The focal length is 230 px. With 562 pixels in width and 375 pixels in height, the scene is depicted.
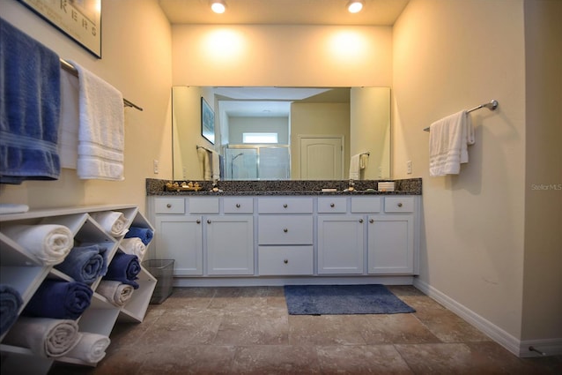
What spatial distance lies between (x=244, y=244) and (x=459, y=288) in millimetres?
1593

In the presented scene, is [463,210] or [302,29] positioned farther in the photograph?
[302,29]

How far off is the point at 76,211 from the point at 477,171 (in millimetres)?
2153

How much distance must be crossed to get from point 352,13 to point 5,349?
10.1ft

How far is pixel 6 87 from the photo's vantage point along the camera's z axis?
81cm

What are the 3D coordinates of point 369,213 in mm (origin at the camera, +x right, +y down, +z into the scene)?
(776, 225, 2018)

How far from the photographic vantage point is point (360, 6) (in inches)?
82.5

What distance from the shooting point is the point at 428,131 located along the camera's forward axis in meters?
1.81

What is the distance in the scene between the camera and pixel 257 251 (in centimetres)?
200

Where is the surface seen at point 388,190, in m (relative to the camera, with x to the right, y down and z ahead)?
(1.04, 0.03, 2.25)

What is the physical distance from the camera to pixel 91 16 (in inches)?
51.9

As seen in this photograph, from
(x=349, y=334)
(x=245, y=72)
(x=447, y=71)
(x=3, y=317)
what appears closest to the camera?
(x=3, y=317)

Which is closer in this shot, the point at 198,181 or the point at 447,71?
the point at 447,71

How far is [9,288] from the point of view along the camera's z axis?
0.71 metres

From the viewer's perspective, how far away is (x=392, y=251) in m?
2.02

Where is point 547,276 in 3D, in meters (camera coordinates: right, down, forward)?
(1.34, 0.45, 1.16)

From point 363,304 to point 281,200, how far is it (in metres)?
1.01

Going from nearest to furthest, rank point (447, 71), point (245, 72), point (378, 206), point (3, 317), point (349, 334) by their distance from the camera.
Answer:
point (3, 317), point (349, 334), point (447, 71), point (378, 206), point (245, 72)

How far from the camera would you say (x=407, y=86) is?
2147mm

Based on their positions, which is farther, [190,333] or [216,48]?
[216,48]

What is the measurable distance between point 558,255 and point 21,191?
8.25ft

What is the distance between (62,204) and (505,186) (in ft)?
7.53

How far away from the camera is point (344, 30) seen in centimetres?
237
